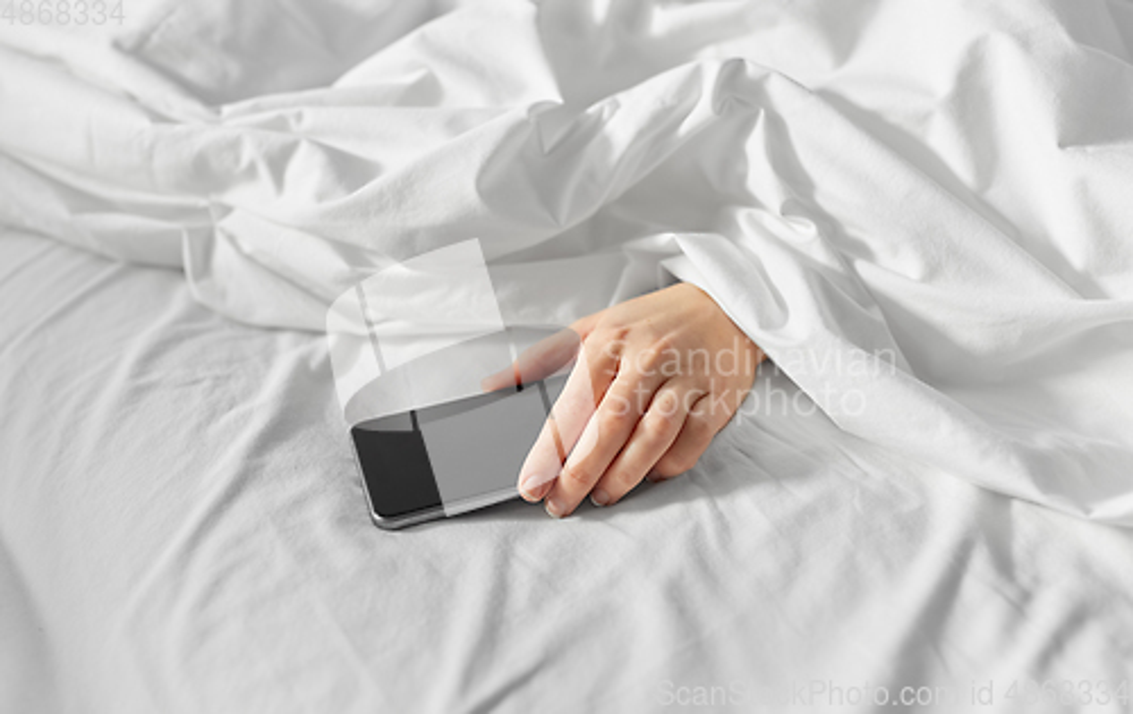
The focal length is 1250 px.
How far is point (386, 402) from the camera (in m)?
0.593
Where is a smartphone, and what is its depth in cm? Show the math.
Location: (449, 454)
Opposite edges: (365, 490), (565, 381)
Span in pixels = √((565 - 365)² + (490 - 381)²) = 228 px
True span ≈ 10.3 cm
Distance = focal length × true span / span in pixels = 1250 × 10.3 / 228 = 56.5 cm
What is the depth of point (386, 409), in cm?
59.3
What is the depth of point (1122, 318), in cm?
56.5
